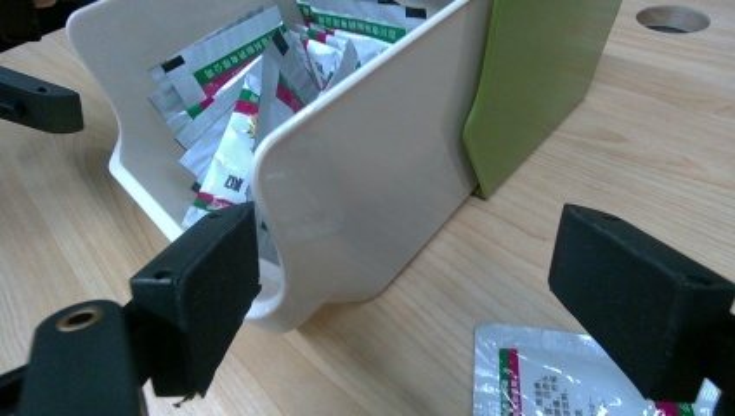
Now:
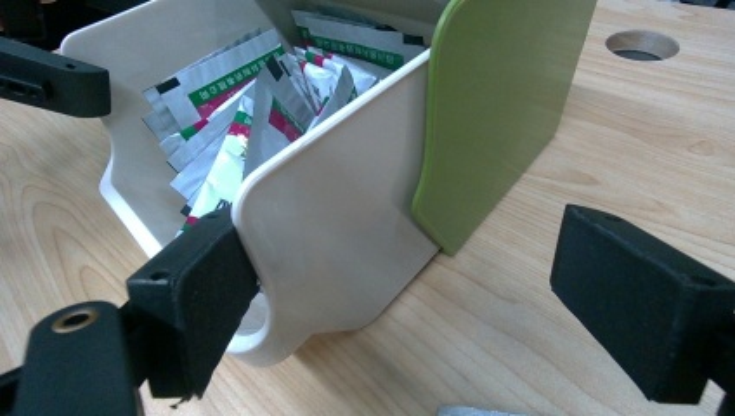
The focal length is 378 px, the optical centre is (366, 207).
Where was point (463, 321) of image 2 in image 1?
[497, 255]
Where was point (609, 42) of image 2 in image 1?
[639, 16]
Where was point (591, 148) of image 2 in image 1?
[620, 110]
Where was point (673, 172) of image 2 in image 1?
[700, 132]
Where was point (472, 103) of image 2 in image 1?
[523, 36]
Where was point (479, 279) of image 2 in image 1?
[512, 220]
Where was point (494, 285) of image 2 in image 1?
[526, 225]
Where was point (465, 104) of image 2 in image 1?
[518, 36]
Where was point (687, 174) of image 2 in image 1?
[714, 134]
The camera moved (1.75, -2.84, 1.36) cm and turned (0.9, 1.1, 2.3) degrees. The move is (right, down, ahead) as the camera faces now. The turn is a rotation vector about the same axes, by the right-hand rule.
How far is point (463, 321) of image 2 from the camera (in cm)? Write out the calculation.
Same point in image 1: (497, 255)
Lens distortion: small
Without the rotation = (497, 255) rotated by (-0.9, -1.1, -2.3) degrees = (491, 256)
Disparity in y = 256 − 321 = -65 px
Pixels from centre = 256 − 207 = 49 px
Depth = (focal length × move down − pixels from centre × move ahead) / disparity = (378 × (-2.84) − 49 × 1.36) / (-65) = (-1073.52 − 66.64) / (-65) = -1140.16 / (-65) = 17.5 cm
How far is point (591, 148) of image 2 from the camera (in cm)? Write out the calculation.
Same point in image 1: (620, 110)
Lens distortion: small
Without the rotation = (620, 110) rotated by (-0.9, -1.1, -2.3) degrees = (605, 108)
Disparity in y = 108 − 148 = -40 px
Pixels from centre = 108 − 207 = -99 px
Depth = (focal length × move down − pixels from centre × move ahead) / disparity = (378 × (-2.84) − (-99) × 1.36) / (-40) = (-1073.52 − (-134.64)) / (-40) = -938.88 / (-40) = 23.5 cm
